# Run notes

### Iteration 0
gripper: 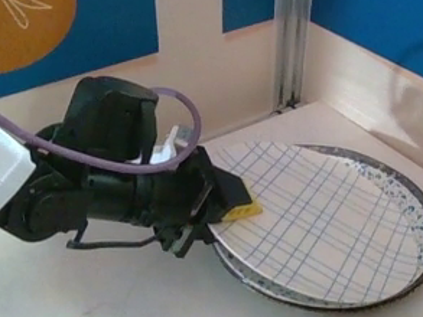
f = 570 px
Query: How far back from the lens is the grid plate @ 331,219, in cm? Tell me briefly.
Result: I'd say 65.7 cm.
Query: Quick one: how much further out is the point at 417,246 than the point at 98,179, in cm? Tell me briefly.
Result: 14.7 cm behind.
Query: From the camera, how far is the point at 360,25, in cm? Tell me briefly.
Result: It's 79.6 cm away.

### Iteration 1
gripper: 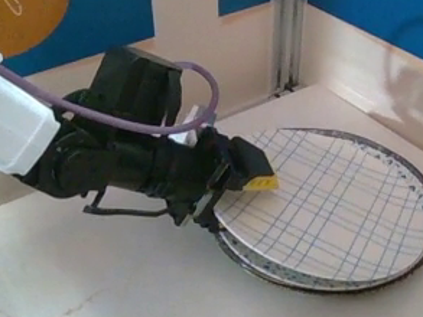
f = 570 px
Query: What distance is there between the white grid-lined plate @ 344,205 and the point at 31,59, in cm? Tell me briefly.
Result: 41.5 cm or so.
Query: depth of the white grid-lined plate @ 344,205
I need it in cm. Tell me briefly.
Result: I'd say 65.2 cm.
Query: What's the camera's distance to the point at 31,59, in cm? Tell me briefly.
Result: Its depth is about 70.2 cm.
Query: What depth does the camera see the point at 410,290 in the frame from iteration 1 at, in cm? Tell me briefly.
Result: Looks like 58.8 cm.

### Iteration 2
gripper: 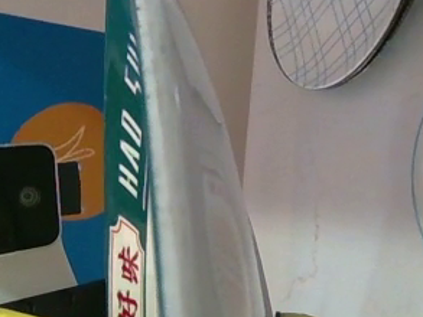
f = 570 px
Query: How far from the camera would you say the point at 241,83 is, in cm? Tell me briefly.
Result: 90.3 cm from the camera.
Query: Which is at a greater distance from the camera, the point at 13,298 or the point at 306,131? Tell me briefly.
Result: The point at 306,131 sits farther back.
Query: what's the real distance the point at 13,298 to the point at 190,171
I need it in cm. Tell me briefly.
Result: Approximately 18.4 cm.
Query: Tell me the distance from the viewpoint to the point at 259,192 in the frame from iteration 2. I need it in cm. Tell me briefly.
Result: Somewhere near 78.1 cm.
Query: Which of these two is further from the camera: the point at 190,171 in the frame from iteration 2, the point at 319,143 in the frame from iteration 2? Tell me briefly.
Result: That would be the point at 319,143 in the frame from iteration 2.
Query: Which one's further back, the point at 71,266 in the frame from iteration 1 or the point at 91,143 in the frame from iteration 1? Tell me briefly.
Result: The point at 71,266 in the frame from iteration 1 is further.
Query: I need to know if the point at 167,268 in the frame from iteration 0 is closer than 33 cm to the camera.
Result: No.
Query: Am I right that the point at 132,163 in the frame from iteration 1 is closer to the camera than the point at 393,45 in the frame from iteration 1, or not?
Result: Yes.
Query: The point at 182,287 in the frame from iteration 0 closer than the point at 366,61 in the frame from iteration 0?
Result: Yes.
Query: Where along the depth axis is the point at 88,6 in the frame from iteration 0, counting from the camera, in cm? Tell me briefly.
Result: 70.3 cm, roughly.
